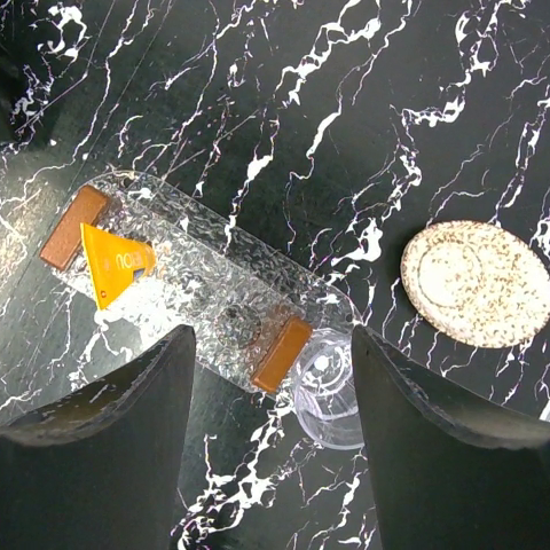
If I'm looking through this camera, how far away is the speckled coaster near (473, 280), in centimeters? About 43.7 centimeters from the camera.
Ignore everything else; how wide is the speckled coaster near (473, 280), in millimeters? It's about 115 millimeters across.
